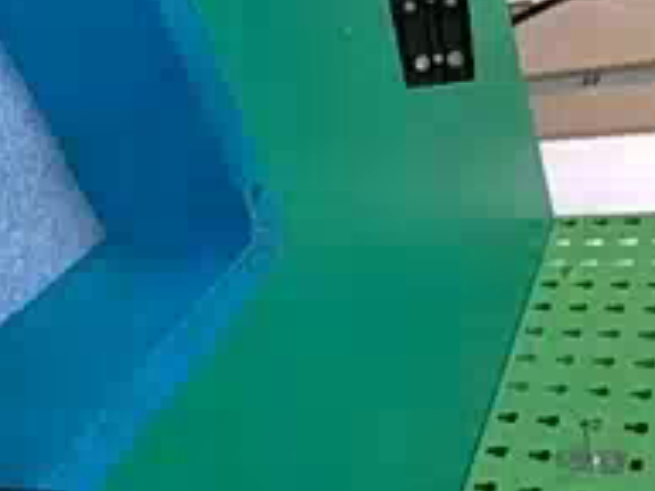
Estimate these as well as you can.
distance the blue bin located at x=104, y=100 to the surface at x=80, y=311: 9.3cm.
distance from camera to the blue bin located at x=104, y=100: 33.9cm.
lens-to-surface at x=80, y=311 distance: 33.0cm.
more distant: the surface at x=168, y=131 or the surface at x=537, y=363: The surface at x=537, y=363.
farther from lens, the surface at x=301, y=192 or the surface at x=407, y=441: The surface at x=407, y=441.
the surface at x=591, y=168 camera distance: 146.2cm.
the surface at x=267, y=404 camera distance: 51.3cm.
